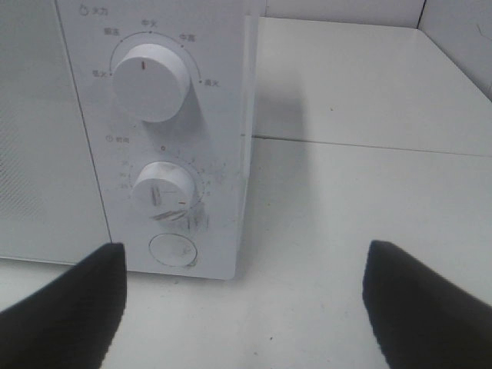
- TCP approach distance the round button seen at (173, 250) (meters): 0.145
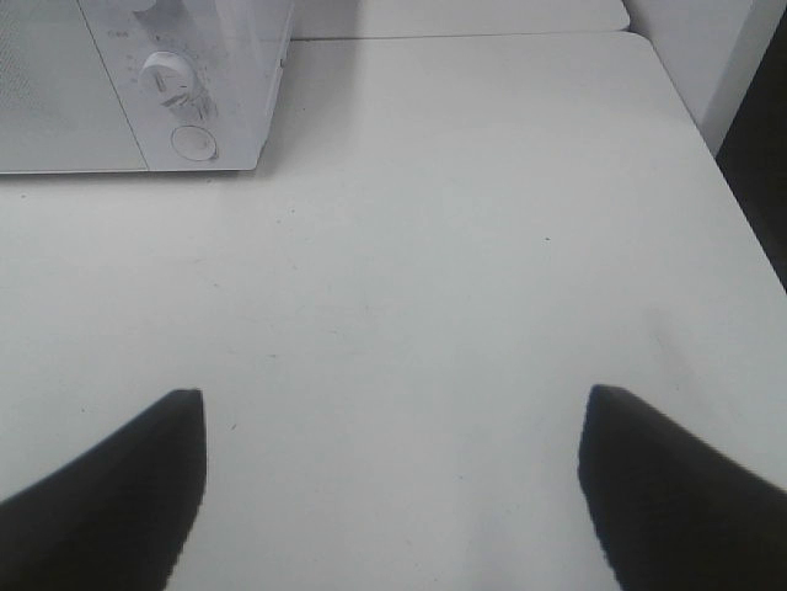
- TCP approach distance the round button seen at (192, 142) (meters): 0.407
